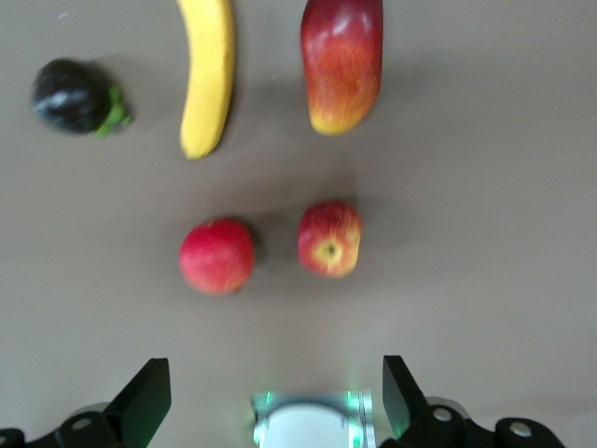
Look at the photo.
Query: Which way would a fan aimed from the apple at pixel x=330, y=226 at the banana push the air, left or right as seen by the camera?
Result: left
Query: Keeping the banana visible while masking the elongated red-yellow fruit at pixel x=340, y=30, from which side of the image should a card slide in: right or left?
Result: right
